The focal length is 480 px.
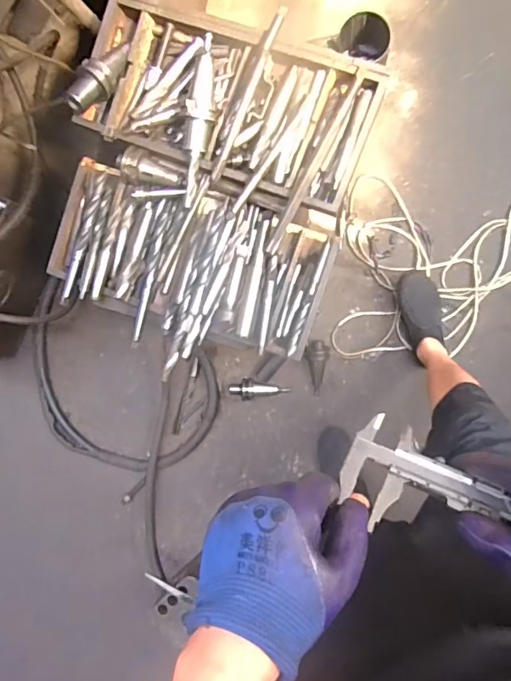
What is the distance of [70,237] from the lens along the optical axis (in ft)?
2.766

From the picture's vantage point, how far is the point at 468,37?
1.113 meters

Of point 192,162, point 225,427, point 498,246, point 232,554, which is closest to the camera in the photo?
point 232,554

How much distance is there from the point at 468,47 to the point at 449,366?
75.5cm

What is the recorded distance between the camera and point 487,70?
1111 mm

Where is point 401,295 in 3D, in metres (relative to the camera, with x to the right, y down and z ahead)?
(0.333, -0.104, 1.108)

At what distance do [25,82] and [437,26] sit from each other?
3.477 feet

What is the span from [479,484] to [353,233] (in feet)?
2.925

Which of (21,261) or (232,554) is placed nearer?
(232,554)

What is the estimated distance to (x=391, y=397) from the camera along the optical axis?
1210mm

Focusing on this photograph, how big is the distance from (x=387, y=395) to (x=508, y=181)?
57.5 centimetres

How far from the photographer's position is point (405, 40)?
113.8 centimetres

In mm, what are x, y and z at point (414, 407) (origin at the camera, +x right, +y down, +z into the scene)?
(395, 165, 1199)

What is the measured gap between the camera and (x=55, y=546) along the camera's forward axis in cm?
151.2

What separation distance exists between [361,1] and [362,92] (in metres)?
0.604

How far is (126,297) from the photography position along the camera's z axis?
809mm

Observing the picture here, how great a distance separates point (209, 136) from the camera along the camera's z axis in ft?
2.482

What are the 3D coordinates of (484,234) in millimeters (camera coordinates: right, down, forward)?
(528, -244, 1117)

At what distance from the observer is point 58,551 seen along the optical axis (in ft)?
4.956

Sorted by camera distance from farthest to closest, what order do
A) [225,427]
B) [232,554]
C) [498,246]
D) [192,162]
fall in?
1. [225,427]
2. [498,246]
3. [192,162]
4. [232,554]

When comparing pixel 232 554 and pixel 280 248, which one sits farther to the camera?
pixel 280 248

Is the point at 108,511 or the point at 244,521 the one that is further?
the point at 108,511

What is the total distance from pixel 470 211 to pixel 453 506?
0.956m
